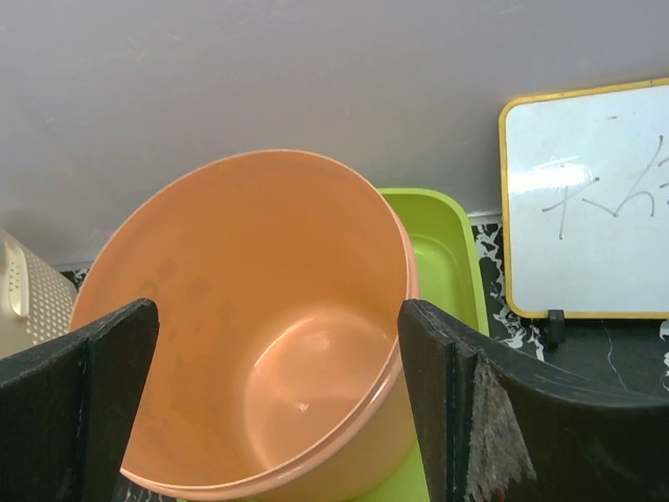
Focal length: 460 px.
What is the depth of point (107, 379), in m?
0.107
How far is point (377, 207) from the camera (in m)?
0.299
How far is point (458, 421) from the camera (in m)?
0.098
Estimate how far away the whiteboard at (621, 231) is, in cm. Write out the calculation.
Physical span: about 20.9 cm
Opposite edges: (621, 86), (621, 317)
Span in the image = 317 - 86 = 231 px
Depth = focal length * physical span / span in the image = 460 * 20.9 / 231 = 41.6 cm
